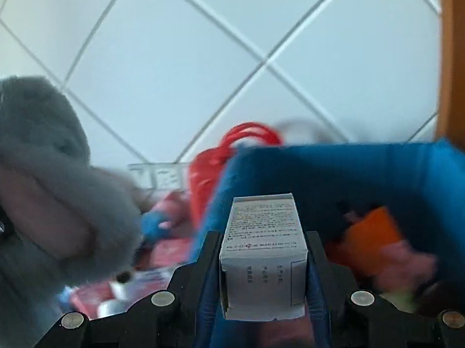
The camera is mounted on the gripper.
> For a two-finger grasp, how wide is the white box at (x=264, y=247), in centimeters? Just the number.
2.9
